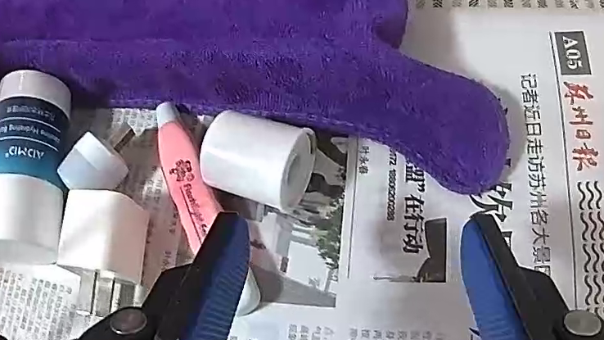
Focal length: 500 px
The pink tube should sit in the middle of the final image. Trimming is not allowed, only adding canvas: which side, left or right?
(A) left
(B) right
(A)
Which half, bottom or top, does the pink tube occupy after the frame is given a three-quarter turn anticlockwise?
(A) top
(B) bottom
(A)
